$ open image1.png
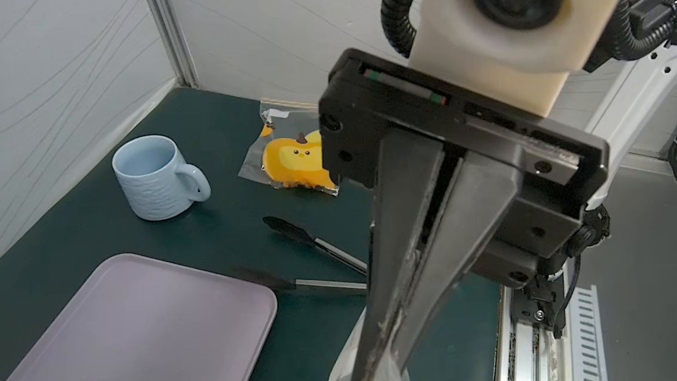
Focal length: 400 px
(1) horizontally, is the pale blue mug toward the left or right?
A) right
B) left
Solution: B
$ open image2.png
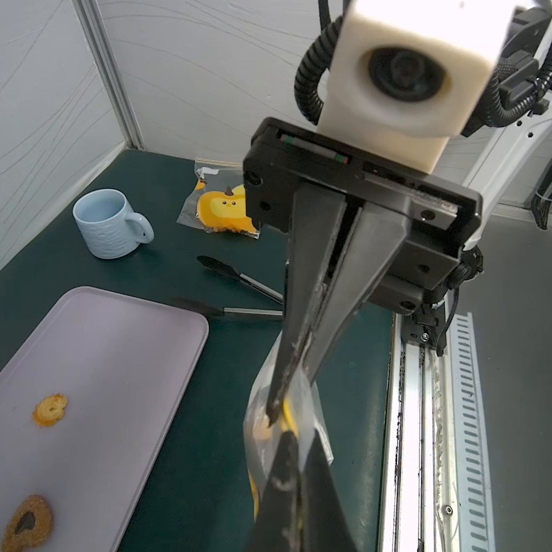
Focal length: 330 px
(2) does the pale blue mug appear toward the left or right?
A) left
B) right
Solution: A
